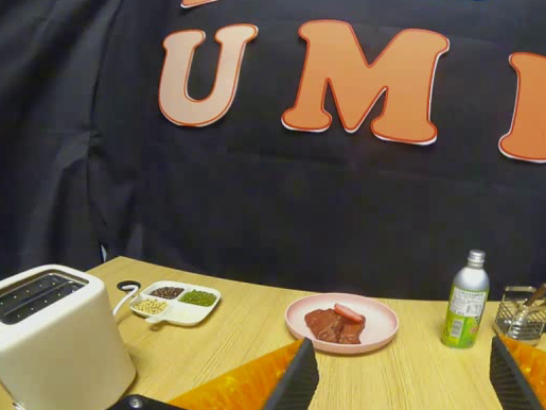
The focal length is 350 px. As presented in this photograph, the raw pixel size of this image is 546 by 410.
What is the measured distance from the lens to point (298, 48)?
797 mm

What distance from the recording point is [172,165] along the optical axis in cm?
100.1

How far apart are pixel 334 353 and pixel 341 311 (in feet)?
0.333

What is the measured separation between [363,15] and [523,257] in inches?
32.19

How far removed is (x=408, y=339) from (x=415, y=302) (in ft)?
0.617

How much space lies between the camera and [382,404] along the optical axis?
1.202ft

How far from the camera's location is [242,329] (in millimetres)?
584

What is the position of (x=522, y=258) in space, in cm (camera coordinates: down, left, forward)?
(16.0, -59.9, 68.3)

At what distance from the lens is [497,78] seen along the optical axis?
638 millimetres

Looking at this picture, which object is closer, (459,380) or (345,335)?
(459,380)

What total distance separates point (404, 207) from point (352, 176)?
0.150 metres

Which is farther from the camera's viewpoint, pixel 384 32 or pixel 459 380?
pixel 384 32

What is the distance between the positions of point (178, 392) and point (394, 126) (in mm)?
729

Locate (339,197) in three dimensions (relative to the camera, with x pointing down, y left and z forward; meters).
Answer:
(-0.022, -0.159, 0.823)

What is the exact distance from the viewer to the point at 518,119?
637 millimetres

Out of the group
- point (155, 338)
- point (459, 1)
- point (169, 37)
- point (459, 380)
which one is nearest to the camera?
point (459, 380)

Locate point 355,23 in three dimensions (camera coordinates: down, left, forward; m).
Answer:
(-0.513, -0.163, 0.738)

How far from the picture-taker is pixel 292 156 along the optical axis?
2.789ft

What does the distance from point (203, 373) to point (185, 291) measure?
263 mm

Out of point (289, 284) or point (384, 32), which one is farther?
point (289, 284)

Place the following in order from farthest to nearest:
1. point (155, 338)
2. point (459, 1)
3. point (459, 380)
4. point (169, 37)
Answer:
1. point (169, 37)
2. point (459, 1)
3. point (155, 338)
4. point (459, 380)

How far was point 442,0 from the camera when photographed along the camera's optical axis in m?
0.653

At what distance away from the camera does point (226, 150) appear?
36.27 inches
